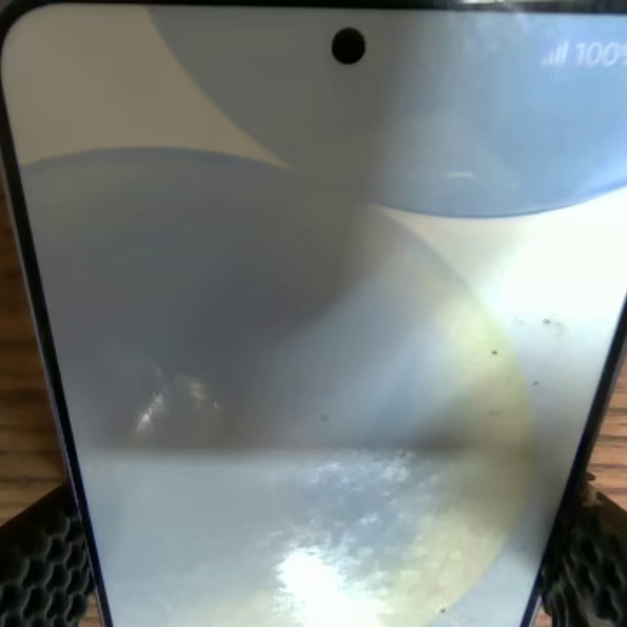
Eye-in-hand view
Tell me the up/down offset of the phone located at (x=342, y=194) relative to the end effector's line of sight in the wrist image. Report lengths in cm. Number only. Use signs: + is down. -5.7
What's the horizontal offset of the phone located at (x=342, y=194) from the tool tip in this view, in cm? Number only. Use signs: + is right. 0.6
